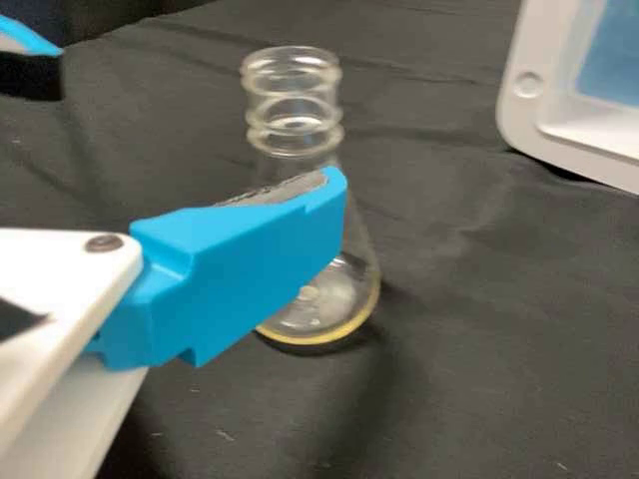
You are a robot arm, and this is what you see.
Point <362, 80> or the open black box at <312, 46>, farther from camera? Not found
